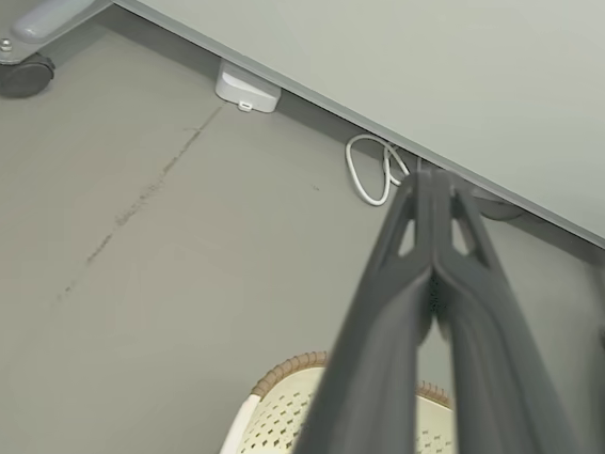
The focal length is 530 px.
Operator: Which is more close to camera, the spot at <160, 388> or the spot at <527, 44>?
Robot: the spot at <160, 388>
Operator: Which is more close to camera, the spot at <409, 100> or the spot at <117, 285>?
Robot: the spot at <117, 285>
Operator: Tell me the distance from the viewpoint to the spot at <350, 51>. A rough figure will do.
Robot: about 73 centimeters
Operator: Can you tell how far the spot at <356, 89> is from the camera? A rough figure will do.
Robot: about 77 centimeters
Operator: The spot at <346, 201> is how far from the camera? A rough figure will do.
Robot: about 79 centimeters
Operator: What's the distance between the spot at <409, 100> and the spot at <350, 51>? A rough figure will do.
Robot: about 11 centimeters
